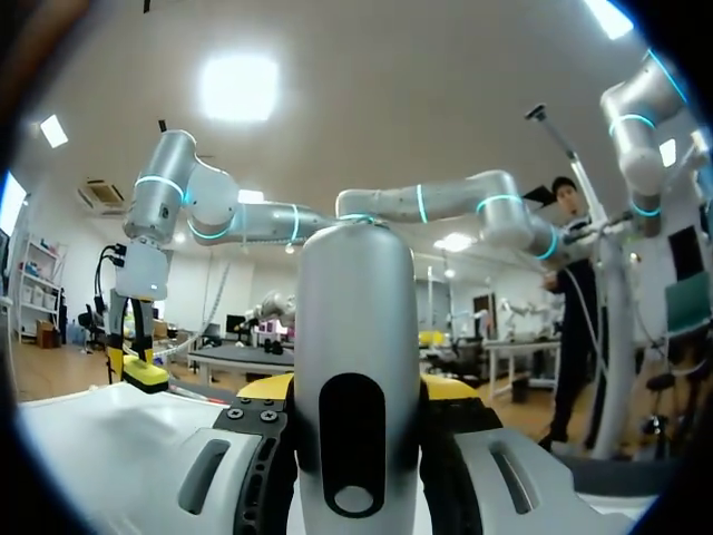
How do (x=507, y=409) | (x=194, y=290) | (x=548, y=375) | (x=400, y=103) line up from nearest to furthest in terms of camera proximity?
(x=400, y=103), (x=507, y=409), (x=548, y=375), (x=194, y=290)

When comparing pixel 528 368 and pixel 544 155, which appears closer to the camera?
pixel 544 155

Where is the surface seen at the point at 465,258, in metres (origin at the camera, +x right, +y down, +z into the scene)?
(2.406, -0.416, 5.154)

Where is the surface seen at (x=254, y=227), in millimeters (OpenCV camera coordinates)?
(-225, -100, 451)

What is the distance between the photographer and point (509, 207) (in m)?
0.449

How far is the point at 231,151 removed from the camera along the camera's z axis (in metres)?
1.948

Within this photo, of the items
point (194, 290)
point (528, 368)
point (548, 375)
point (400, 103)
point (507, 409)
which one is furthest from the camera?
point (194, 290)

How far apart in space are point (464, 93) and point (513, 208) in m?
1.662

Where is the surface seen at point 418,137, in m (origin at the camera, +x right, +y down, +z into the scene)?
(0.531, -1.308, 1.918)

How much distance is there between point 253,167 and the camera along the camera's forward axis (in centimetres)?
227.4

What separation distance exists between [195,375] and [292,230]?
13.936 ft

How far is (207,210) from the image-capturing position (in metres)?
0.320

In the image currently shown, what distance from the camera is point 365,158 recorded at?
2.253 metres

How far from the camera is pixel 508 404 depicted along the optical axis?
2.089 metres

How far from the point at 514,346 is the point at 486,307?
10.181 ft

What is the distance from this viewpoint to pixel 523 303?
3221mm

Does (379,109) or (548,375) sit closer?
(379,109)

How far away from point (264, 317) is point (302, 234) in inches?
46.55

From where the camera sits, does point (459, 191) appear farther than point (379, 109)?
No

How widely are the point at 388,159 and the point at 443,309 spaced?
12.427ft

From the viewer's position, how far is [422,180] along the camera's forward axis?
2.551 meters

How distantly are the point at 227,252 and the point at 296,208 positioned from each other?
4.733m

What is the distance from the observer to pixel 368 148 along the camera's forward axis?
211.2 centimetres
